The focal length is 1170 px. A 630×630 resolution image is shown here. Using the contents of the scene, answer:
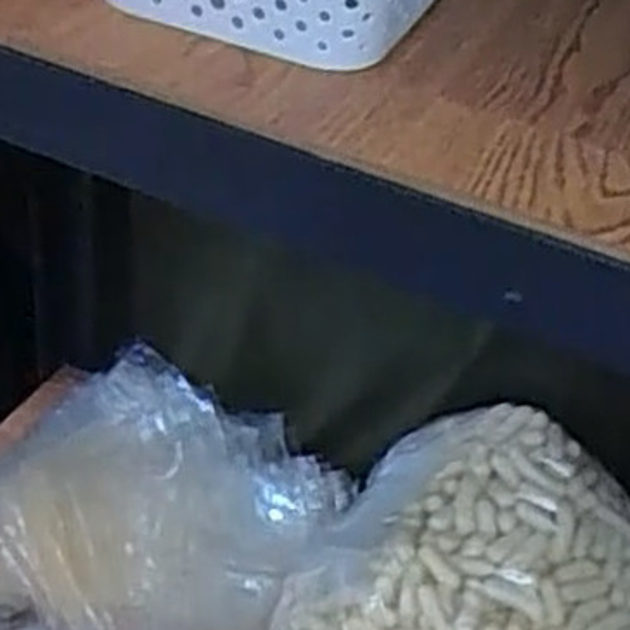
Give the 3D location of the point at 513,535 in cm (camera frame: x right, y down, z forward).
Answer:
(12.2, 13.6, 73.2)

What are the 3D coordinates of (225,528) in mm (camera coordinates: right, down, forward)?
(-66, 159, 892)

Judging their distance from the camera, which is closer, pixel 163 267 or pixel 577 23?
pixel 577 23

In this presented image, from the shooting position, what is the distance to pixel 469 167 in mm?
484

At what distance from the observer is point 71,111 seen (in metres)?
0.523

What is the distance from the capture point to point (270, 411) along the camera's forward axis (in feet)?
3.375

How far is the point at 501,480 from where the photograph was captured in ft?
2.497

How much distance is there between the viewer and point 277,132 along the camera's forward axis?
1.626 ft

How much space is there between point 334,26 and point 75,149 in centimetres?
13.1

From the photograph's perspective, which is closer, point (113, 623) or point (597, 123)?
point (597, 123)

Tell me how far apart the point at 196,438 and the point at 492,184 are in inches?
20.51

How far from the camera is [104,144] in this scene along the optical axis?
521 mm

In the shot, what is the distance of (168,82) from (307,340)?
17.68 inches

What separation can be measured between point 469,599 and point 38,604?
328mm

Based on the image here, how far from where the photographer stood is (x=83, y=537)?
871 mm

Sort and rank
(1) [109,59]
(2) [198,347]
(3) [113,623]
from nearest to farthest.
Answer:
(1) [109,59]
(3) [113,623]
(2) [198,347]

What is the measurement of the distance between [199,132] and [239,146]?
0.020 metres

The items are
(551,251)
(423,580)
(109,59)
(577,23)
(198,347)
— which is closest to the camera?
(551,251)

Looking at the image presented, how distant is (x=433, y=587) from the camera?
716 millimetres

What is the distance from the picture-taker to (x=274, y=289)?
90.4 centimetres

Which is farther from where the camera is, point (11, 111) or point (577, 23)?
point (577, 23)

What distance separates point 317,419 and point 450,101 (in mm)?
489

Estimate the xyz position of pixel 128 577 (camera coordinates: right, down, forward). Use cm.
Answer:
(-13.4, 18.9, 87.0)
